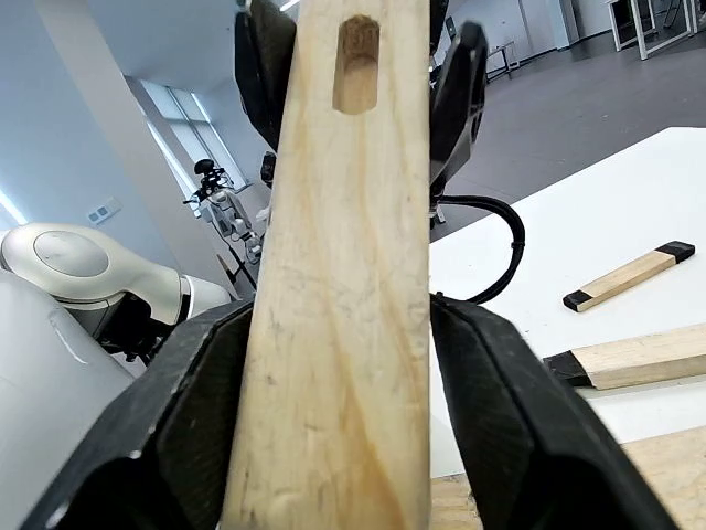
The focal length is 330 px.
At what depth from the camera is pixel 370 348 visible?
73mm

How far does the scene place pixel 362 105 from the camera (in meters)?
0.10

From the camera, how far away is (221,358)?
0.224 ft

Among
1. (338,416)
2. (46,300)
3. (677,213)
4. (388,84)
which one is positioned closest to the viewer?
(338,416)

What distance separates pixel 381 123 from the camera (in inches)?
3.54

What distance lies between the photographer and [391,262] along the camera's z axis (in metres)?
0.08

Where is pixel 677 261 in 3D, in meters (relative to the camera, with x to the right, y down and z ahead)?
(0.348, -0.026, 0.353)

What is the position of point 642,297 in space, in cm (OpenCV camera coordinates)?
(30.0, 1.2, 34.3)

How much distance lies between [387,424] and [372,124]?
0.07m

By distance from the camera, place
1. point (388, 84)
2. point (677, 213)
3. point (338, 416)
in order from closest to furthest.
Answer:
1. point (338, 416)
2. point (388, 84)
3. point (677, 213)

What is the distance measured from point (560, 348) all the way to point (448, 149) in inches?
12.27

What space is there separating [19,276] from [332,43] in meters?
0.25

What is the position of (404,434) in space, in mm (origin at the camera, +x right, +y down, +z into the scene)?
(11, 29, 66)

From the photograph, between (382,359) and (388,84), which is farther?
(388,84)

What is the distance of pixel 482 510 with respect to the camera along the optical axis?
6.4 cm

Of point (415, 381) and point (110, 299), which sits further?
point (110, 299)

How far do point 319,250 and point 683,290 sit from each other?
41.4cm

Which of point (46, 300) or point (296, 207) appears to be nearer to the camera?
point (296, 207)

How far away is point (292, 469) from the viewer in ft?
0.21

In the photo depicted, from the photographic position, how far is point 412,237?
8.0cm

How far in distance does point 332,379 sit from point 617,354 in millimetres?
312

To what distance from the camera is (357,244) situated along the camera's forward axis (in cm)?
8.1

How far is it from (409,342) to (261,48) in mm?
91
